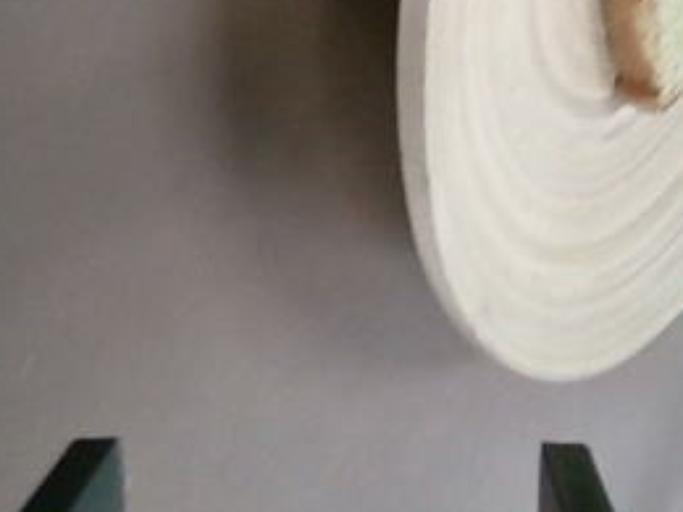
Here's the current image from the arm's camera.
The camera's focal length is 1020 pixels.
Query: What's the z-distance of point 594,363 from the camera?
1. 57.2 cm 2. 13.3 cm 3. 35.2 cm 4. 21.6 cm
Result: 3.
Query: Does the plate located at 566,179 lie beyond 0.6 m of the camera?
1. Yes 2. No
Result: 2.
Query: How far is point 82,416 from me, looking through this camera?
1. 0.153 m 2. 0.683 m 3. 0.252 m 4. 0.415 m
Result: 3.
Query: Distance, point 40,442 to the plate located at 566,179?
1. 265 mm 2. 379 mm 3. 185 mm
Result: 3.
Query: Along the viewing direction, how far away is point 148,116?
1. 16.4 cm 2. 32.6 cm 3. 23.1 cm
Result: 3.
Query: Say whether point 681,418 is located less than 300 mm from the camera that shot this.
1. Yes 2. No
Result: 2.
